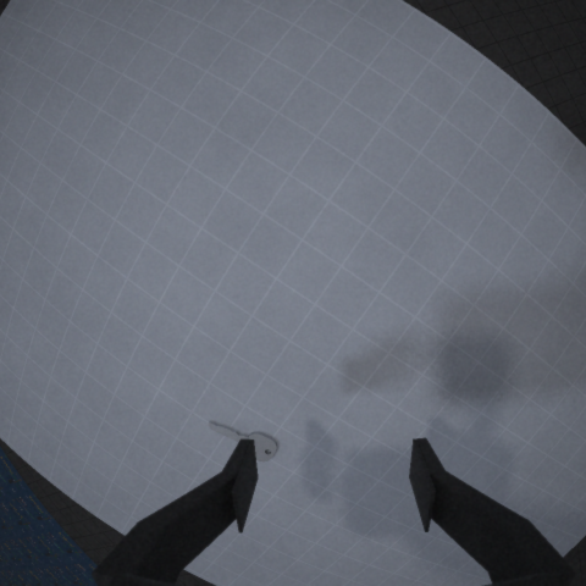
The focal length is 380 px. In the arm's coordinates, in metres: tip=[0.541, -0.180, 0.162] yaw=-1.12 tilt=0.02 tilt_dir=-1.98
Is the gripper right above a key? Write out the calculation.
Key: at (259, 437)
Spot straight below the gripper: (331, 387)
Error right in the picture ≈ -0.043 m
Error up in the picture ≈ -0.032 m
Picture right, in the arm's axes = (cos(yaw), sin(yaw)) = (cos(-1.12), sin(-1.12)) = (0.436, -0.900)
Picture up, in the arm's axes = (-sin(yaw), cos(yaw)) = (0.900, 0.436)
Move = error right × picture right + error up × picture up = -0.043 × (0.436, -0.900) + (-0.032) × (0.900, 0.436) = (-0.048, 0.025) m
New position = tip + move = (0.541, -0.180) + (-0.048, 0.025) = (0.493, -0.155) m
Distance to move = √((-0.048)² + 0.025²) = 0.054 m
Lined up (within 0.02 m)? 0.054 ≥ 0.02, so no
